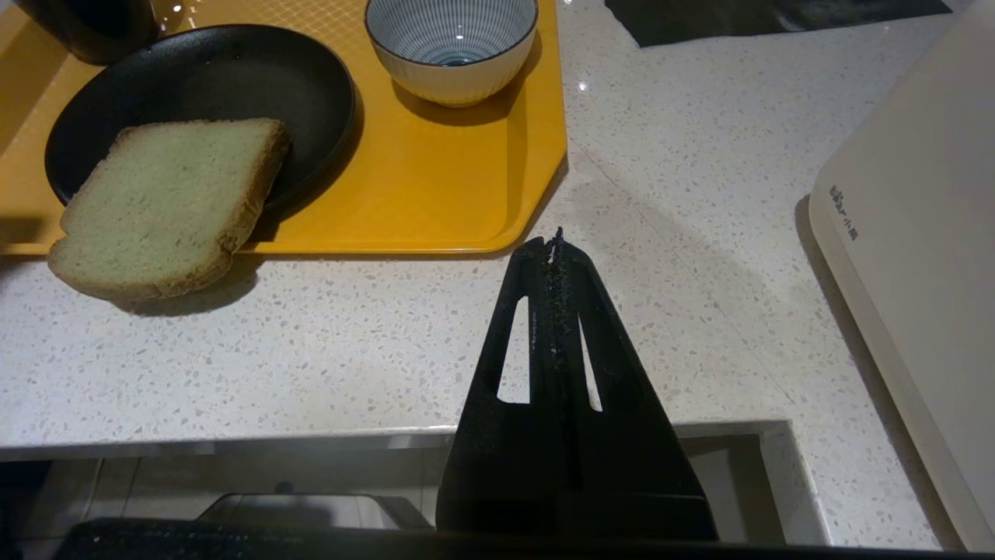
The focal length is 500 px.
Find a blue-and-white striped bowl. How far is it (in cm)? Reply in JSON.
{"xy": [452, 42], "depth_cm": 36.1}
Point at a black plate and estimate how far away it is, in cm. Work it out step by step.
Pixel: (218, 78)
Edges: (64, 109), (356, 125)
Size in pixels = √((356 - 64)² + (125 - 109)²) = 292 px
True size ≈ 20.0 cm
Depth = focal length · true size / size in pixels = 500 · 20.0 / 292 = 34.2 cm
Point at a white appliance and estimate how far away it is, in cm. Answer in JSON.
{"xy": [925, 257], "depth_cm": 21.6}
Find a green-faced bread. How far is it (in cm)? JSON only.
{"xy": [167, 205], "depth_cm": 27.4}
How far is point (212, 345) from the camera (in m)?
0.262
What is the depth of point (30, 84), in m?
0.365
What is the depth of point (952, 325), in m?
0.206
